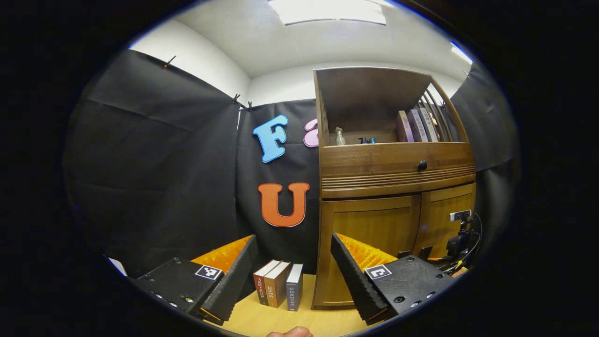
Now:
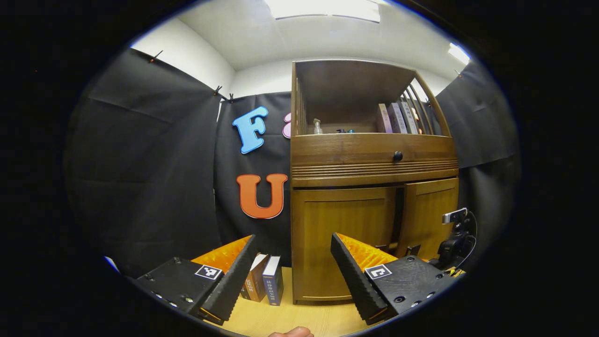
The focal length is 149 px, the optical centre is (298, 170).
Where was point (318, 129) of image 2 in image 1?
[340, 138]
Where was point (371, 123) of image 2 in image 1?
[392, 130]
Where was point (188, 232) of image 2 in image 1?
[207, 239]
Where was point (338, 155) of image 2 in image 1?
[366, 165]
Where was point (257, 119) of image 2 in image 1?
[278, 127]
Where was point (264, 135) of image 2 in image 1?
[285, 144]
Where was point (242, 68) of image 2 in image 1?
[257, 75]
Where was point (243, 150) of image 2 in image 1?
[264, 159]
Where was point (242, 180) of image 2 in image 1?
[263, 189]
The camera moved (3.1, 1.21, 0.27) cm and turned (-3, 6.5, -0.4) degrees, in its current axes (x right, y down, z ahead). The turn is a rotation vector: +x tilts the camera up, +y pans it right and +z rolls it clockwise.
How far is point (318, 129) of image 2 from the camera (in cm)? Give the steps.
Match in image 1: (340, 138)
Lens distortion: too large to triangulate
Depth by eye ≈ 74.4 cm
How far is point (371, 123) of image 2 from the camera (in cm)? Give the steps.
Match in image 1: (392, 130)
Lens distortion: too large to triangulate
Depth by eye ≈ 76.2 cm
